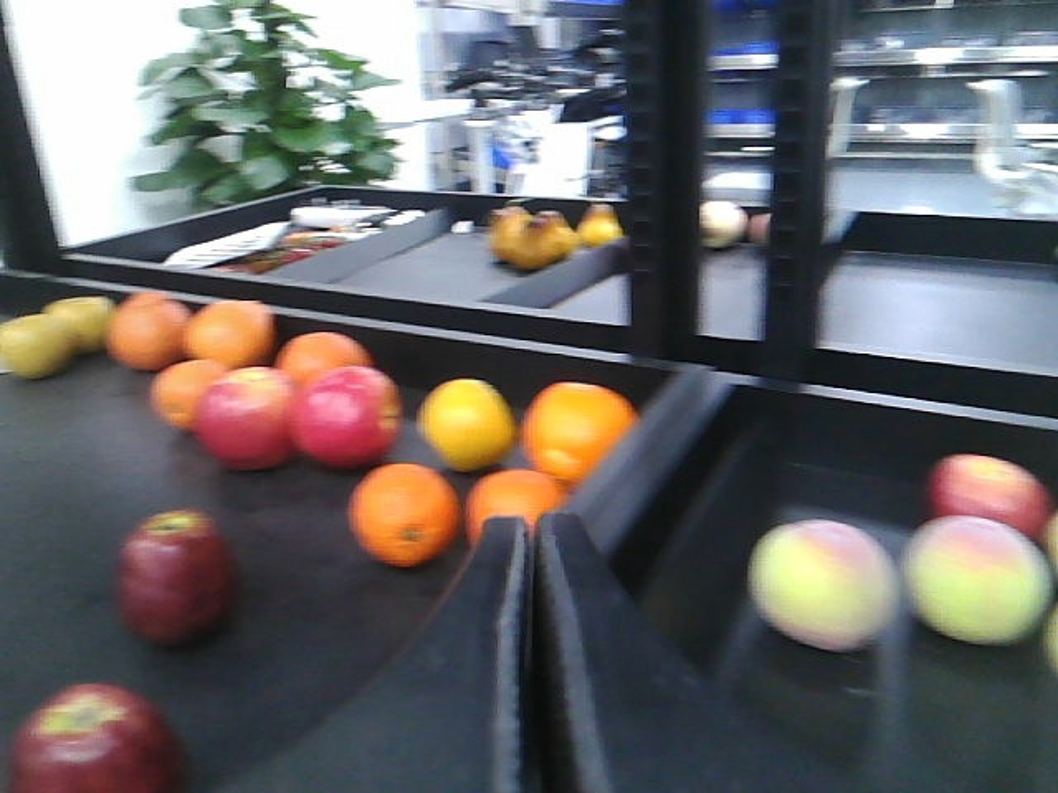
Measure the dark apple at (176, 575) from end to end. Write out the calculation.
Real size ≈ 8.1 cm
Opposite edges: (176, 511), (176, 643)
Size in the image = 643 - 511 = 132 px
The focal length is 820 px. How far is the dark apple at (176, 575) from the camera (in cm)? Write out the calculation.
Distance from the camera = focal length × real size / size in the image = 820 × 8.1 / 132 = 50.3 cm
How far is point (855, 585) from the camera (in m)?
0.488
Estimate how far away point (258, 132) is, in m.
2.598
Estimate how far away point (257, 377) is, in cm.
74.7
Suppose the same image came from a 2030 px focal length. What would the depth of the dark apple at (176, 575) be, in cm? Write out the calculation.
Distance from the camera = focal length × real size / size in the image = 2030 × 8.1 / 132 = 124.6 cm
